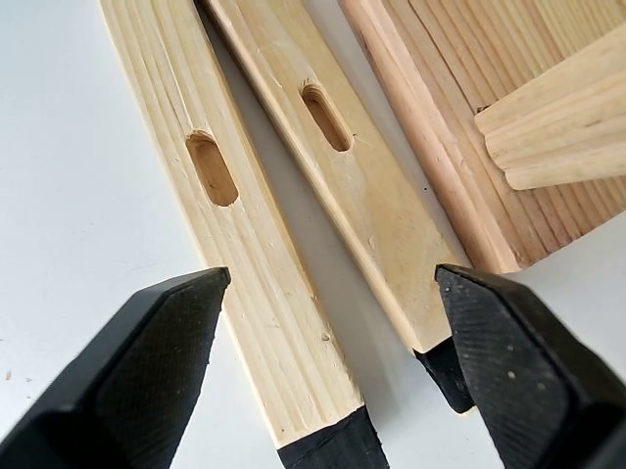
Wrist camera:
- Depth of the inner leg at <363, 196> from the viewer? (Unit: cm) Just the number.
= 12.9
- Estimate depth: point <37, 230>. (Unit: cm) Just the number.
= 13.2
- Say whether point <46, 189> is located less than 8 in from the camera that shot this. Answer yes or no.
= yes
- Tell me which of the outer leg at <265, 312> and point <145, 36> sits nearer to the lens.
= outer leg at <265, 312>
